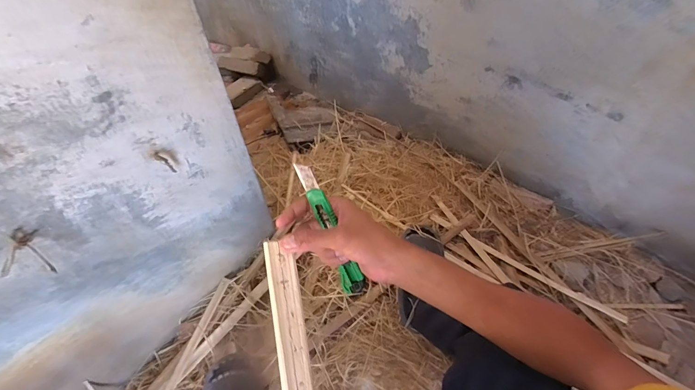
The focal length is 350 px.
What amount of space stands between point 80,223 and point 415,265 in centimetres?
58.9

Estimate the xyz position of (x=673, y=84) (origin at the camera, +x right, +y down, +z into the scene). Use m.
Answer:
(0.730, -0.247, 0.780)

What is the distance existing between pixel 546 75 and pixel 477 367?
2.633ft

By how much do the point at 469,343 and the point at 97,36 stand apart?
69.8cm

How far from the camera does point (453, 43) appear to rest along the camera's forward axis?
3.432ft

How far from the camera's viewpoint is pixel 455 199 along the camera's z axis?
1.137m

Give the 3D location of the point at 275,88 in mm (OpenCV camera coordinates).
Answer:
(-346, -512, 1670)

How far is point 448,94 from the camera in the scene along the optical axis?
1.175 m

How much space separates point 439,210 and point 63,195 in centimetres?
92.8

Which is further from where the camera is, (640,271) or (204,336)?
(640,271)

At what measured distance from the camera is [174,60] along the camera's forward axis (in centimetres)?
60.1

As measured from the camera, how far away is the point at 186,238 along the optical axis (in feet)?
2.670

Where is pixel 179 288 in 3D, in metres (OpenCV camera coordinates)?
(-0.427, 0.239, 0.889)

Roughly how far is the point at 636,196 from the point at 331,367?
100.7 cm

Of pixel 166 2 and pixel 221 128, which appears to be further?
pixel 221 128

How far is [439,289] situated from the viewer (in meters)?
0.386

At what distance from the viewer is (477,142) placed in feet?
3.987

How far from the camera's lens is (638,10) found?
74.4cm

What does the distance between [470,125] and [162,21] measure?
0.957 m

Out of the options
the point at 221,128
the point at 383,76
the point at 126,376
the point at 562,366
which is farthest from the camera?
the point at 383,76

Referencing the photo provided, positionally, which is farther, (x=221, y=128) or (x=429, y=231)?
(x=429, y=231)

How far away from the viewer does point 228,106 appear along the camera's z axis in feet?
2.390

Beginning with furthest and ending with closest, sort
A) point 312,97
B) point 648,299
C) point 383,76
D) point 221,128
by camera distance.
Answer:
1. point 312,97
2. point 383,76
3. point 648,299
4. point 221,128
